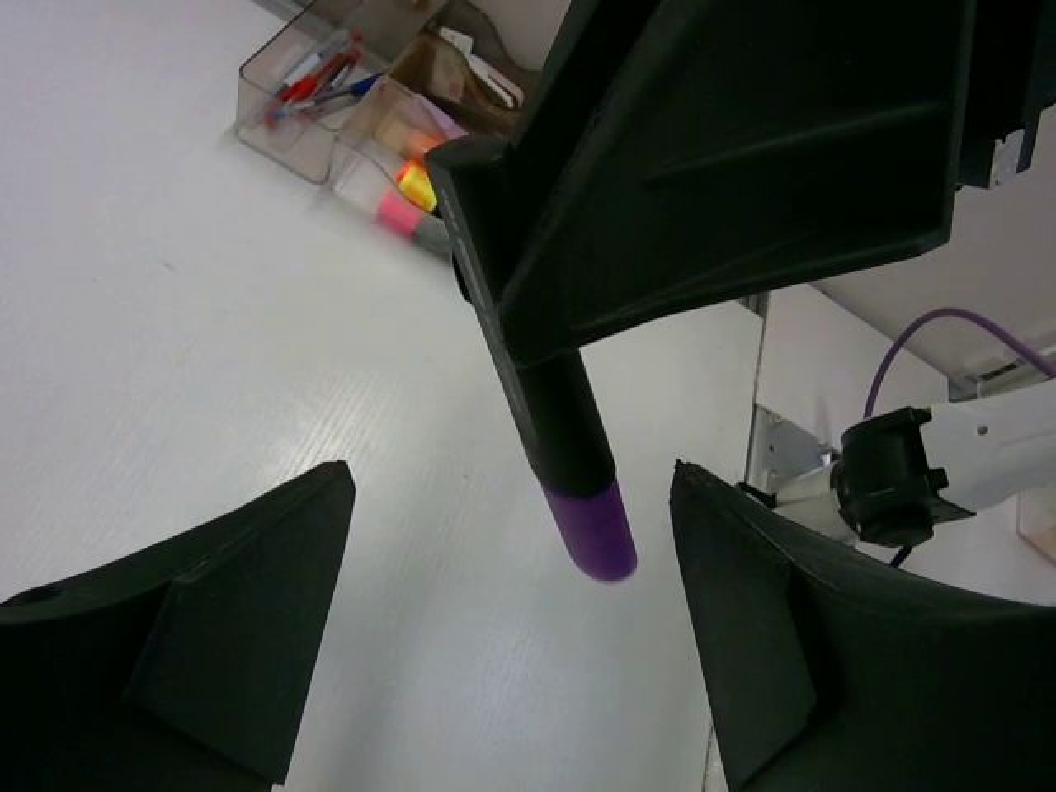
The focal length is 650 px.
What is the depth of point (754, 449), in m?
0.597
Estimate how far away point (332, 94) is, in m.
0.540
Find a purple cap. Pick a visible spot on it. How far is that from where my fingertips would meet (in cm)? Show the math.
Where the fingertips would meet: pixel (504, 477), depth ≈ 14.9 cm
Purple cap: pixel (596, 532), depth ≈ 14.5 cm
Forward = object depth − fingertip depth = 14.5 − 14.9 = -0.4 cm
Right of the fingertips ≈ 2.1 cm
Down from the fingertips ≈ 1.2 cm
Total distance = √(forward² + right² + down²) = √((-0.4)² + 2.1² + 1.2²) = 2.5 cm
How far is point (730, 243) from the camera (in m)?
0.113
